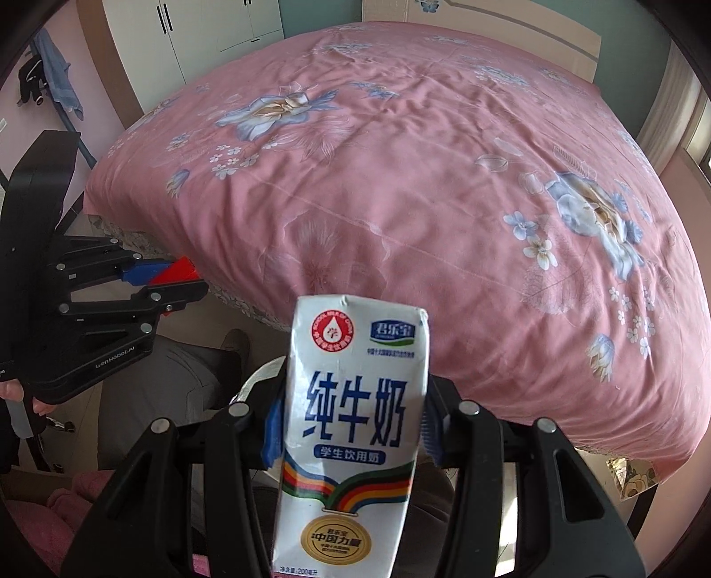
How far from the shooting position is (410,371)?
86 mm

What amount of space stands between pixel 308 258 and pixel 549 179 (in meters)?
0.383

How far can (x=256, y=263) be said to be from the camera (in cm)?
31.8

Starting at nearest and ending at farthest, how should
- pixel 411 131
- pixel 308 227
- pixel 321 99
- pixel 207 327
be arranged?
pixel 308 227 < pixel 411 131 < pixel 321 99 < pixel 207 327

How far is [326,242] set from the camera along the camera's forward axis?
0.952ft

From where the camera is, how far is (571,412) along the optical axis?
21.9 cm

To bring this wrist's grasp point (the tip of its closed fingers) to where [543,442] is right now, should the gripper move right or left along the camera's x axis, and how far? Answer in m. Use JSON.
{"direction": "right", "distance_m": 0.053}

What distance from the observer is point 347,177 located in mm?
309

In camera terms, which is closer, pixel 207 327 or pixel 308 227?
pixel 308 227

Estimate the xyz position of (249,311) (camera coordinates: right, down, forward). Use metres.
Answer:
(-0.189, 0.037, 0.473)

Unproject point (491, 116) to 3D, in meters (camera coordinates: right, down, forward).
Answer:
(0.283, -0.356, 0.418)

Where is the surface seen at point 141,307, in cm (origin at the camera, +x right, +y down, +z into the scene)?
(-12.1, 0.9, 12.2)

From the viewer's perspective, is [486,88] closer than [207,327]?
Yes

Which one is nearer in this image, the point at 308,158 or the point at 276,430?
the point at 276,430

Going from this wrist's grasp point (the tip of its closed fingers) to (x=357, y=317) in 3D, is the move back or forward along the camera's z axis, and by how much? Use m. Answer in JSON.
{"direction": "back", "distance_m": 0.037}

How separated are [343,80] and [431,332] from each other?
1.982 ft

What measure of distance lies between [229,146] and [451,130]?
1.224 ft

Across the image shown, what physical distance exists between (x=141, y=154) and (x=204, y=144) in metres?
0.222

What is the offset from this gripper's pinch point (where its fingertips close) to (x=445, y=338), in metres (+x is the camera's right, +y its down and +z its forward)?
(0.091, 0.010, 0.128)

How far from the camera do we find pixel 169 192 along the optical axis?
34.2cm

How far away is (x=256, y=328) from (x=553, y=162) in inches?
34.57

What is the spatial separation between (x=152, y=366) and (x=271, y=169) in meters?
0.340

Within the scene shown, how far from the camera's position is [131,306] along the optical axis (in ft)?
0.383

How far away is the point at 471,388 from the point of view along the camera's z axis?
0.895ft

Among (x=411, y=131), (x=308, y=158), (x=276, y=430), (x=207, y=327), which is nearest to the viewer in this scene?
(x=276, y=430)

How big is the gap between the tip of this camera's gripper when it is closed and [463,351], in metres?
0.167

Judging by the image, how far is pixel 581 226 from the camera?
272mm
